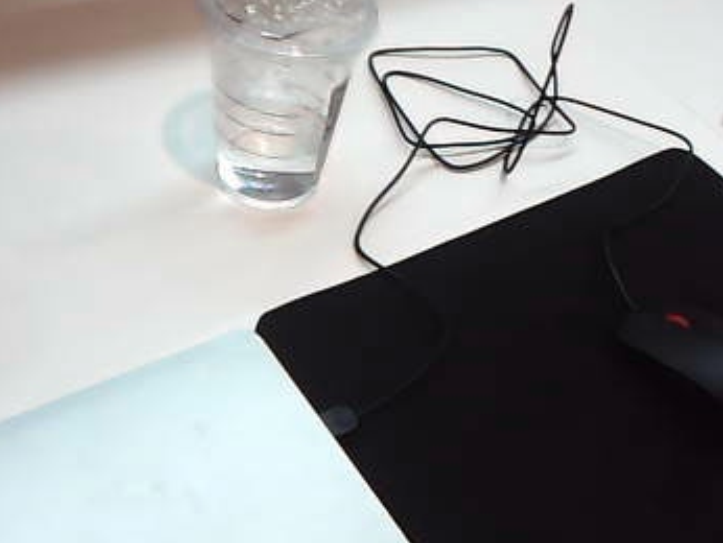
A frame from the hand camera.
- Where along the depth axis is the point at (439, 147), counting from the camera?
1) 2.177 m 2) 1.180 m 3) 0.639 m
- 3
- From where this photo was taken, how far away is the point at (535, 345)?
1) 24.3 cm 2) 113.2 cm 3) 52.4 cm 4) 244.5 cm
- 3
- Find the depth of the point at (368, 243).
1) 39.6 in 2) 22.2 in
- 2
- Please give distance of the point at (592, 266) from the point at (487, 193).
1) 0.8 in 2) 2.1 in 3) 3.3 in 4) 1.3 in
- 3
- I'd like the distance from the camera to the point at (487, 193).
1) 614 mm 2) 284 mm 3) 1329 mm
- 1
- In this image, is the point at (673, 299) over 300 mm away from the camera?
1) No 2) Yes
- 2
